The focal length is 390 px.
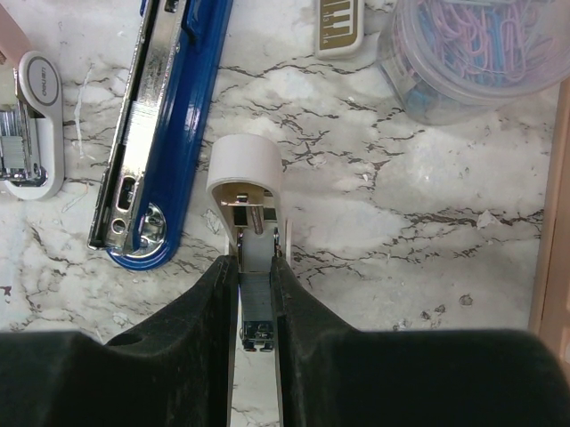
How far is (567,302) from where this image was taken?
0.516 ft

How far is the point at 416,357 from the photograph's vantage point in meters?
0.03

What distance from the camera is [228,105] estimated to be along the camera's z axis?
0.579 ft

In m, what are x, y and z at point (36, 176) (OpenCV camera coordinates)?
(-0.114, -0.017, 0.171)

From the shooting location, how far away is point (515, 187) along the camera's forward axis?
0.17 meters

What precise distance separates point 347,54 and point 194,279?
12.3 cm

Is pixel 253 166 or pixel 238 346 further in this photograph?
pixel 238 346

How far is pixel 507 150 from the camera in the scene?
0.17 m

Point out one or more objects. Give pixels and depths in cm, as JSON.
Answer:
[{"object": "stapler", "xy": [195, 89], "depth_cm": 17.1}]

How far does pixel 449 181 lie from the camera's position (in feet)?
0.57

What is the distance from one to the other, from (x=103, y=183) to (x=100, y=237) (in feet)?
0.07

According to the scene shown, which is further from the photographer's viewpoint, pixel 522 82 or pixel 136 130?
pixel 136 130

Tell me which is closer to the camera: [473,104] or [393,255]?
[473,104]

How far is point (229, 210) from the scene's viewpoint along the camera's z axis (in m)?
0.14

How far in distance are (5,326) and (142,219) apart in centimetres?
10.7

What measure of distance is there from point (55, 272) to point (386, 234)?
0.16 m

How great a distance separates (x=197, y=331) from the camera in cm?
7.7

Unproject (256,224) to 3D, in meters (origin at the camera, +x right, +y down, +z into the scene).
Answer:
(-0.011, 0.004, 0.142)
